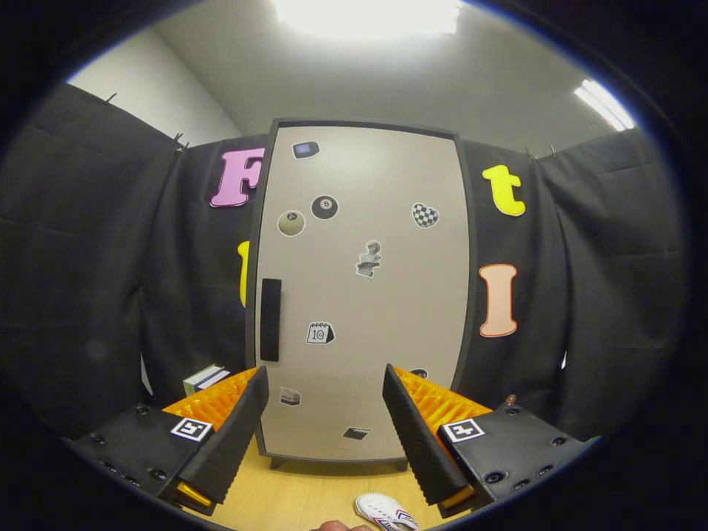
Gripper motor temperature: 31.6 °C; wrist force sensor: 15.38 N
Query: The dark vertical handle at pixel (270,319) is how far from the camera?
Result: 35.8 centimeters
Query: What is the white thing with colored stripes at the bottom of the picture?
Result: It is a white shoe.
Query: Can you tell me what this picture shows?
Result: A wide-angle view past two gripper jaws shows a pale cabinet door covered in stickers, with black curtains and colorful letters on either side.
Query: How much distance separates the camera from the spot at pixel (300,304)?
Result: 37.2 centimeters
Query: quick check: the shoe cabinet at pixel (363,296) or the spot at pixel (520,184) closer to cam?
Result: the shoe cabinet at pixel (363,296)
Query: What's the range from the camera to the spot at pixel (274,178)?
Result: 39.2 centimeters
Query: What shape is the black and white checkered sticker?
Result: A heart
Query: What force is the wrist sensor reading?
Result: 15.38 N
